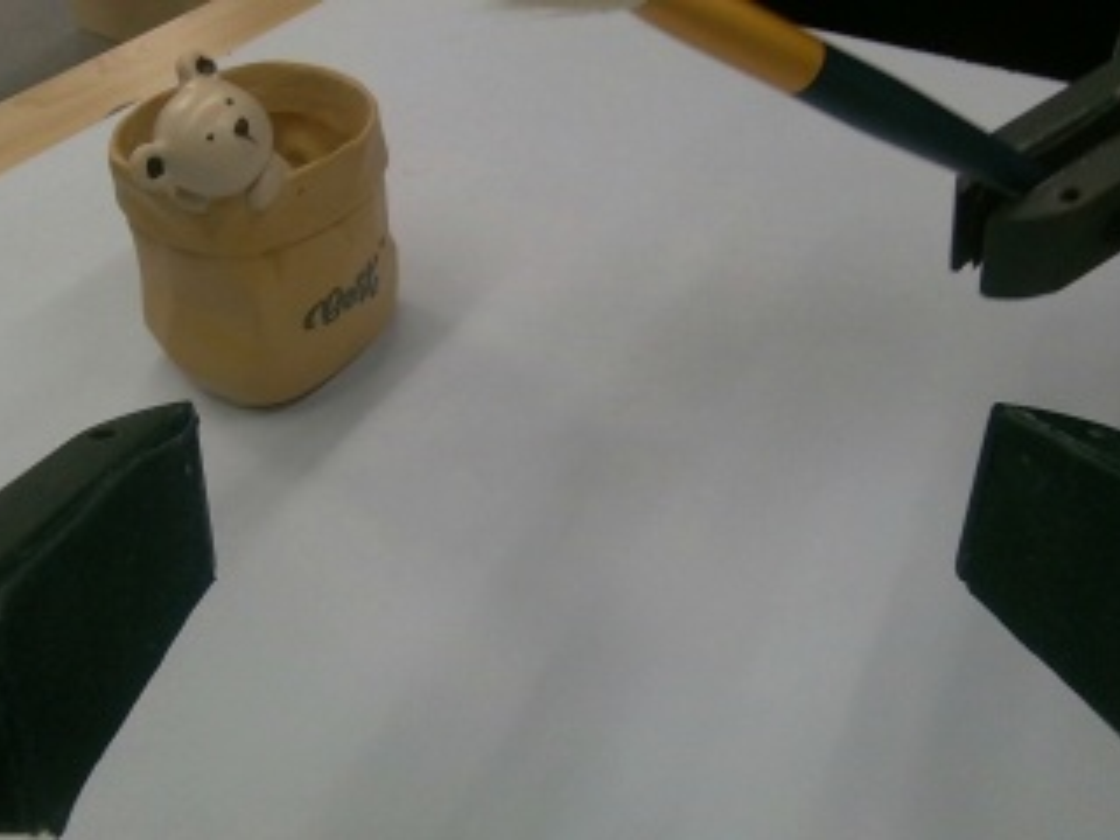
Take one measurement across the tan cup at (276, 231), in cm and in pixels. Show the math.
Real size ≈ 7.2 cm
Edge pixels: (141, 261), (384, 208)
Apparent size = sqrt((384 - 141)^2 + (261 - 208)^2) = 249 px
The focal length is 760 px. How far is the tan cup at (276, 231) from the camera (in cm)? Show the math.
Distance = focal length * real size / apparent size = 760 * 7.2 / 249 = 22.0 cm
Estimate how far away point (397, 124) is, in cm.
36.8
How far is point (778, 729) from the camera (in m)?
0.18
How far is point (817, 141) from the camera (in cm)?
36.2
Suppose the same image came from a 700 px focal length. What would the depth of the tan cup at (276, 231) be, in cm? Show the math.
Distance = focal length * real size / apparent size = 700 * 7.2 / 249 = 20.2 cm
